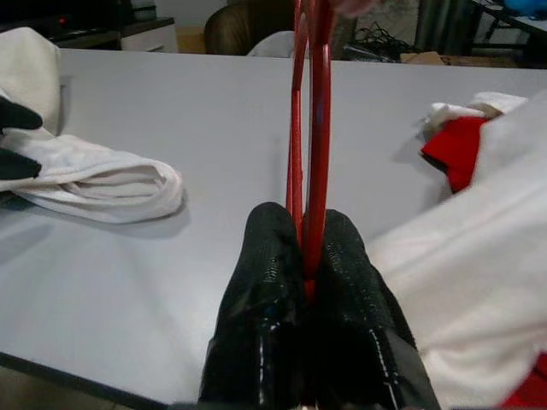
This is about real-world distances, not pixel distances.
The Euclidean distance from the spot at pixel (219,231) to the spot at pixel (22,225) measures 147 mm.
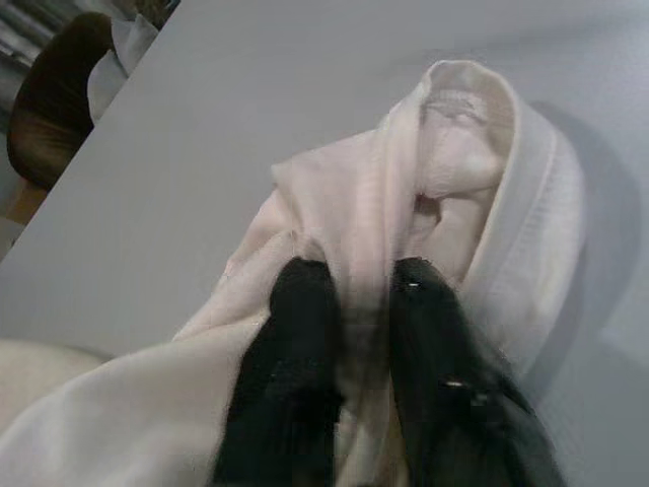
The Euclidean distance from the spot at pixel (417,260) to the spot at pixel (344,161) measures 37 mm.
